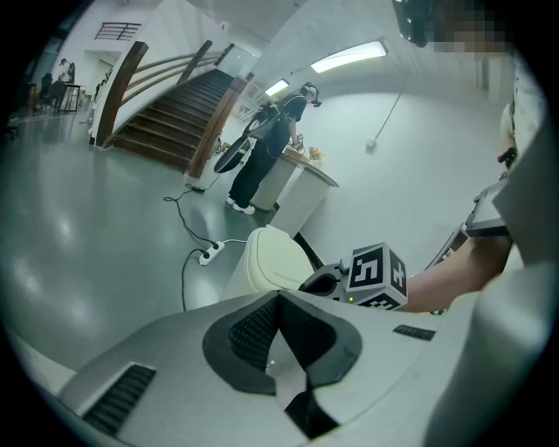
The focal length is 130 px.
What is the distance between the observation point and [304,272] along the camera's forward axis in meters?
0.361

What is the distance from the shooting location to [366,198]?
1.081 meters

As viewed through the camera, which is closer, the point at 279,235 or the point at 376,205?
the point at 279,235

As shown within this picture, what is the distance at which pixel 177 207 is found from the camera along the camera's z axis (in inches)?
35.08

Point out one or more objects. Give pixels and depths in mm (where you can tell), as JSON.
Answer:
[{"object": "bin", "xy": [269, 259], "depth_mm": 329}, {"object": "person", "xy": [261, 166], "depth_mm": 1245}, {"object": "stairs", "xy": [166, 121]}]

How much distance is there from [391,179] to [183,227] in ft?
5.531

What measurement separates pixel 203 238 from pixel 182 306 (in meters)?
0.430

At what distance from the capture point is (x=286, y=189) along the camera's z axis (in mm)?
2031

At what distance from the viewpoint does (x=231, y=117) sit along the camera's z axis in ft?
15.098

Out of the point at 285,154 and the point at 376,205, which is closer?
the point at 376,205

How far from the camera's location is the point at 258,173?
4.189 feet

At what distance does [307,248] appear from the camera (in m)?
1.488

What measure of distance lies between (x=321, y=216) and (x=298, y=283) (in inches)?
48.40

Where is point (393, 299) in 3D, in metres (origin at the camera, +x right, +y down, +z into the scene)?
(0.133, 0.091, 0.114)

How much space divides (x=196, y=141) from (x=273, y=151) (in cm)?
144.5

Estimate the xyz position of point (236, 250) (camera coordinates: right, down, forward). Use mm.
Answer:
(-319, 200, 905)

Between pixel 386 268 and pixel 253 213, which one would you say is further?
pixel 253 213

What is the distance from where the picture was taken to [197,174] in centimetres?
146.7
